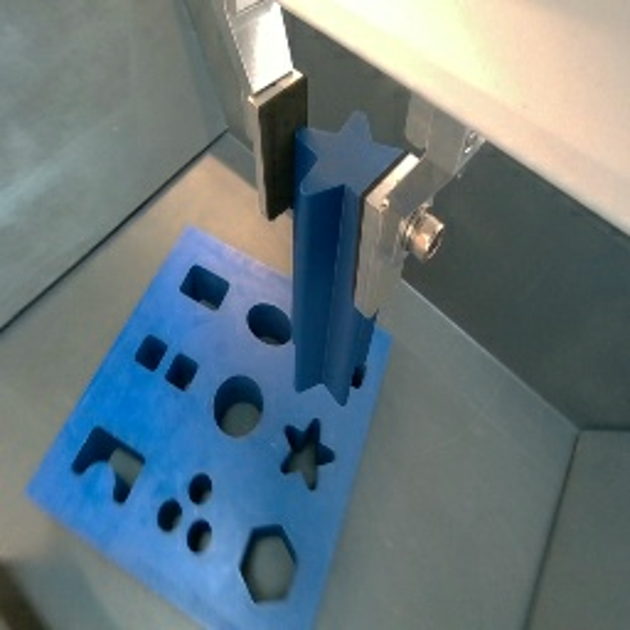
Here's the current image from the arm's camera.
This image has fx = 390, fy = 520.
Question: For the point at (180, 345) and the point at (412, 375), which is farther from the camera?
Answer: the point at (412, 375)

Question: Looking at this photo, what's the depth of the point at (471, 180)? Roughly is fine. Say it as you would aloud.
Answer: thirty-seven centimetres

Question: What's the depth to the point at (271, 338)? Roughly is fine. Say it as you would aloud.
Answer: forty-one centimetres

